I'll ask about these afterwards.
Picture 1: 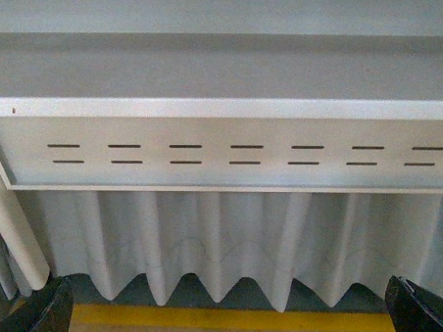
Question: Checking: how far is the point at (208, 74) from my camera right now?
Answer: The photo places the point at (208, 74) at a depth of 43.7 cm.

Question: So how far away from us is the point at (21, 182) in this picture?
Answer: From the viewpoint of this photo, the point at (21, 182) is 56.1 cm away.

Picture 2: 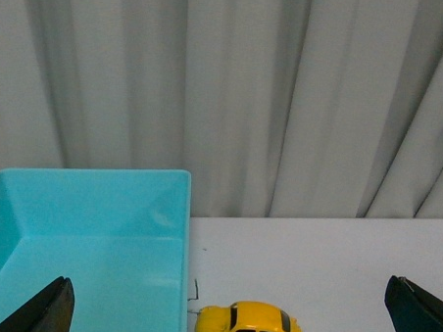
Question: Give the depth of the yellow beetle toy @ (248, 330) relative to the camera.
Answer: The camera sees the yellow beetle toy @ (248, 330) at a depth of 35.6 cm.

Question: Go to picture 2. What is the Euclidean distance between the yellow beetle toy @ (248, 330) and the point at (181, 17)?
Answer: In the real scene, the yellow beetle toy @ (248, 330) and the point at (181, 17) are separated by 33.5 cm, point to point.

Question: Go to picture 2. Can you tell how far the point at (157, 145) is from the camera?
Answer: Looking through the camera, the point at (157, 145) is about 51.3 cm away.

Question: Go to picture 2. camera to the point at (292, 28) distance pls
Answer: The point at (292, 28) sits 45.7 cm from the camera.

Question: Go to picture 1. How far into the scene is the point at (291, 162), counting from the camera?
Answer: The point at (291, 162) appears at a camera distance of 59.5 cm.

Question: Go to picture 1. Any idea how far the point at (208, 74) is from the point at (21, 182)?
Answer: The estimated distance from the point at (21, 182) to the point at (208, 74) is 33.4 cm.

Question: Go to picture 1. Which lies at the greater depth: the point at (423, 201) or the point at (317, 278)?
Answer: Given the point at (423, 201) and the point at (317, 278), the farther one from the lens is the point at (317, 278).

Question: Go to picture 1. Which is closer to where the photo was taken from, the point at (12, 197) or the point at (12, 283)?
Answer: In the comparison between the point at (12, 197) and the point at (12, 283), the closer to the camera is the point at (12, 197).

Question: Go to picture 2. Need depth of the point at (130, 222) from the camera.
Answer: The point at (130, 222) appears at a camera distance of 50.4 cm.

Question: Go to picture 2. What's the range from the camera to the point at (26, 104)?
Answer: The point at (26, 104) has a depth from the camera of 46.0 cm.

